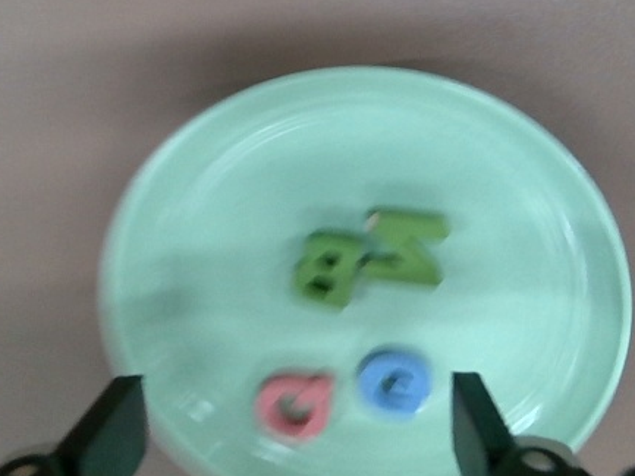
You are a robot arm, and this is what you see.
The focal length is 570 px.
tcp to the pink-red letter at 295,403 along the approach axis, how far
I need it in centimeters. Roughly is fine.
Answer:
Roughly 8cm
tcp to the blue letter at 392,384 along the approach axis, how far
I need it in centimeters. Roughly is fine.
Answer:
Roughly 7cm
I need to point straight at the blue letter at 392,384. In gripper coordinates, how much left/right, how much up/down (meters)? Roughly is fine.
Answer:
Right by 0.04m and down by 0.04m
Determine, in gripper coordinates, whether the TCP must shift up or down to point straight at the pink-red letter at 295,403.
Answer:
Down
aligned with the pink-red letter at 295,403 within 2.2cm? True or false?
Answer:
False
